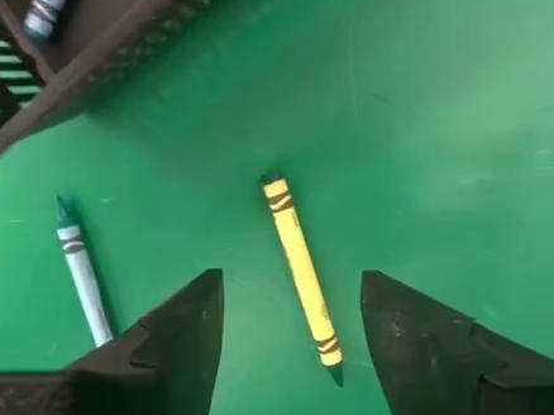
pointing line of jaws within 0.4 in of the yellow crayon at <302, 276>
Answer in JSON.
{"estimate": false}

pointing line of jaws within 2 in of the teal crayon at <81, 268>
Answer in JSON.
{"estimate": false}

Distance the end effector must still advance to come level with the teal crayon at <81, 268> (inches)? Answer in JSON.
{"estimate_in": 2.5}

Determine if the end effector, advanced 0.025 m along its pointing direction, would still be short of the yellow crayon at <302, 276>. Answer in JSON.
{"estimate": true}

